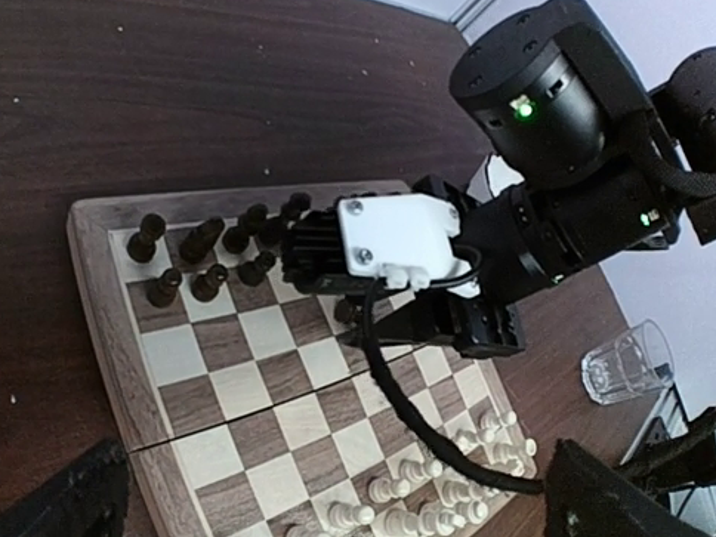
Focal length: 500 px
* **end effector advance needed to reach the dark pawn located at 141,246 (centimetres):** 17
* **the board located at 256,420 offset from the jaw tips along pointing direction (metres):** 0.13
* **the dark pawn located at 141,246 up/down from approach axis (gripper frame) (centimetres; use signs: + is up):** -4
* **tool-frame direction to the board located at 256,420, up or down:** down
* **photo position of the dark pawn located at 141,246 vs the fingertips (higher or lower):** higher
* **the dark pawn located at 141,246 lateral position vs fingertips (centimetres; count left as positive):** 11
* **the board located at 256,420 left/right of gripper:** left
